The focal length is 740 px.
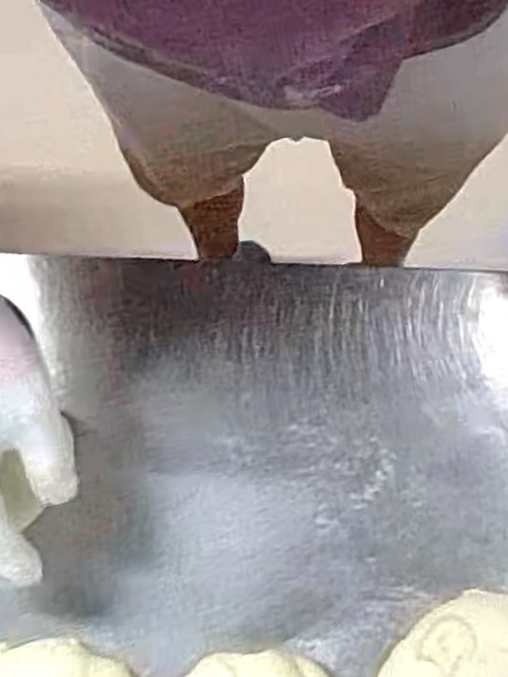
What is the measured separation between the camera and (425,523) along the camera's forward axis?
1.704 ft

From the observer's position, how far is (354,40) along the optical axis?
0.494 m

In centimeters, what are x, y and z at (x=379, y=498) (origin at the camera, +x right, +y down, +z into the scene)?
(9.1, 11.3, 52.6)

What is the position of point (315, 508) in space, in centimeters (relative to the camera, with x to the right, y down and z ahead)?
(4.5, 11.9, 52.7)

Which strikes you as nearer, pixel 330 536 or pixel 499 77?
pixel 330 536

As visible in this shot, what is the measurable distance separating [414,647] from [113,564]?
0.694 feet

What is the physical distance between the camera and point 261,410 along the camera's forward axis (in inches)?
21.48

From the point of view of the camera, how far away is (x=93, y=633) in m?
0.523

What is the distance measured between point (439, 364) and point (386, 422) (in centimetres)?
5.9

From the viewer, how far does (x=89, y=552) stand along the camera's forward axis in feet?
1.793

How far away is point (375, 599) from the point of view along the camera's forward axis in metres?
0.508

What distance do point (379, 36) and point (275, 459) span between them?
30.4 cm

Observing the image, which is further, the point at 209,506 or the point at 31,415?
the point at 209,506

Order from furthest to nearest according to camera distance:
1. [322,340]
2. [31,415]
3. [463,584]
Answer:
1. [322,340]
2. [463,584]
3. [31,415]

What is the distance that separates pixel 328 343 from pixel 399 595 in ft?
0.603

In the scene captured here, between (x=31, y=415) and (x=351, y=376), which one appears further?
(x=351, y=376)

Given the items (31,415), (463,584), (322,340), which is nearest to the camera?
(31,415)

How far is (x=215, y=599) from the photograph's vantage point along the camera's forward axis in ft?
1.703

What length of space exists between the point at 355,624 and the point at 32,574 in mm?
211

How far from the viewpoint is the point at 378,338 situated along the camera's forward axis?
1.808 ft

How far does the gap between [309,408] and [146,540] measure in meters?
0.145

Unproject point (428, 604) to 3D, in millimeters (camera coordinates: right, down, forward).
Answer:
(120, 180, 503)

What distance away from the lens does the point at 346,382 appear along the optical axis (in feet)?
1.794
